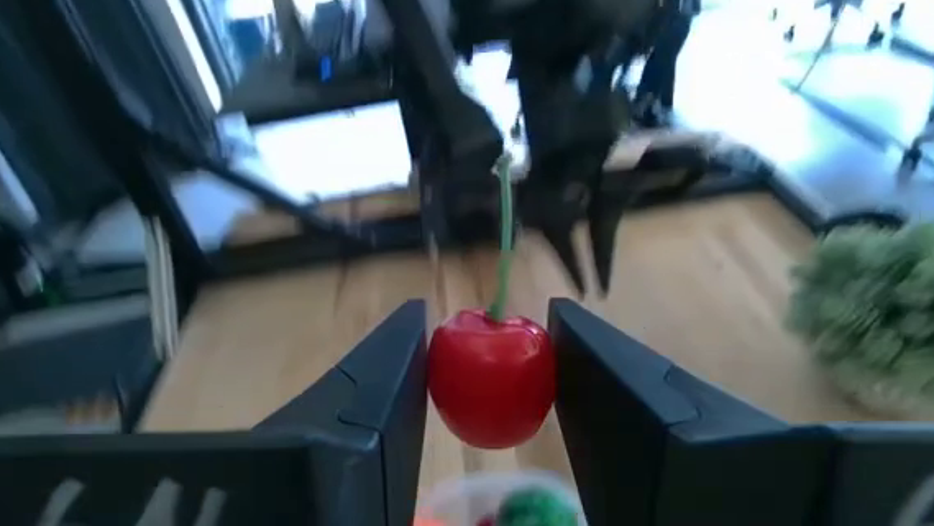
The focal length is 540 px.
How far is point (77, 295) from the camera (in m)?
0.710
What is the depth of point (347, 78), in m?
1.128
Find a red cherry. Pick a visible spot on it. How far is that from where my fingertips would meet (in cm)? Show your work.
Where the fingertips would meet: at (492, 324), depth ≈ 10.9 cm
Red cherry: at (489, 370), depth ≈ 9.5 cm
Ahead = object depth - fingertip depth = 9.5 - 10.9 = -1.4 cm
Right of the fingertips ≈ -0.2 cm
Down from the fingertips ≈ 0.6 cm
Distance = √(ahead² + right² + down²) = √((-1.4)² + (-0.2)² + 0.6²) = 1.5 cm
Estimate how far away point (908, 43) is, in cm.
309.1
